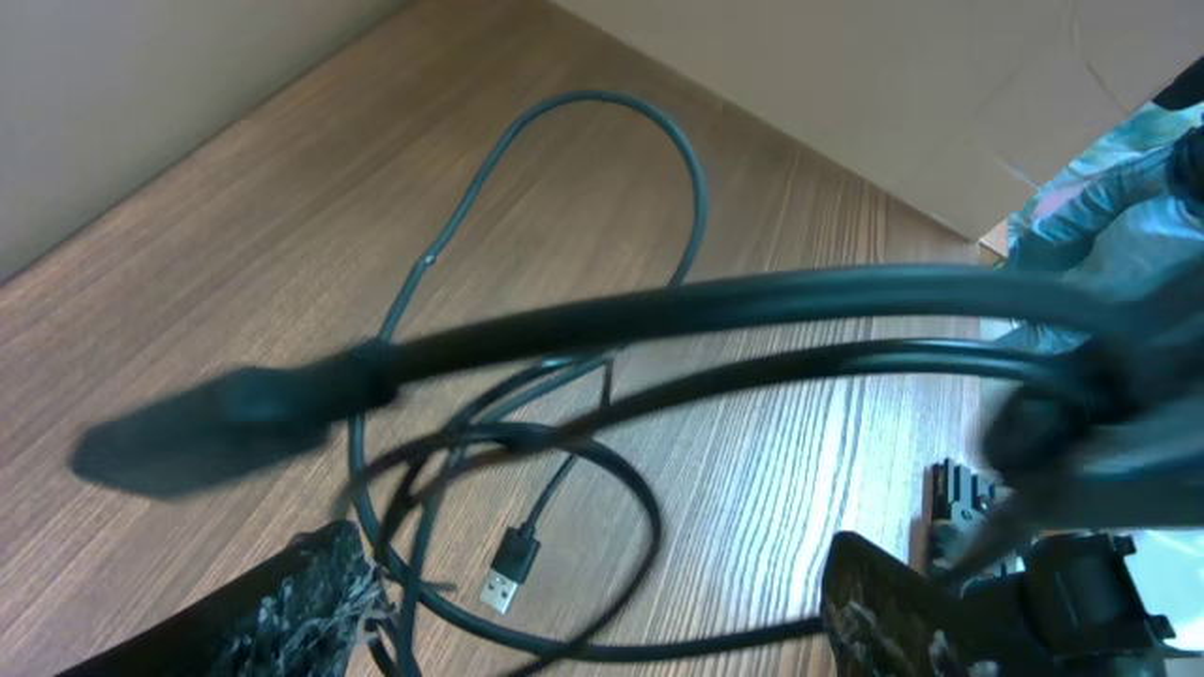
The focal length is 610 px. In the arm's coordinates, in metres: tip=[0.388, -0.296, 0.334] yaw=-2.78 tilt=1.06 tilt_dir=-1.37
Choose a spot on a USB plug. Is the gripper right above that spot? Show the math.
USB plug: pixel (516, 553)
Spot straight below the gripper: below the image
Gap right in the image: about 0.037 m
Gap up in the image: about 0.086 m
Image right, in the arm's axes = (cos(yaw), sin(yaw)) = (cos(-2.78), sin(-2.78)) = (-0.935, -0.354)
Image up, in the arm's axes = (-sin(yaw), cos(yaw)) = (0.354, -0.935)
Move = gap right * image right + gap up * image up = 0.037 * (-0.935, -0.354) + 0.086 * (0.354, -0.935) = (-0.004, -0.094) m
Goal = tip + move = (0.388, -0.296) + (-0.004, -0.094) = (0.384, -0.390) m
Length of the move = sqrt((-0.004)^2 + (-0.094)^2) = 0.094 m
Lined up (within 0.02 m)? 0.094 >= 0.02, so no
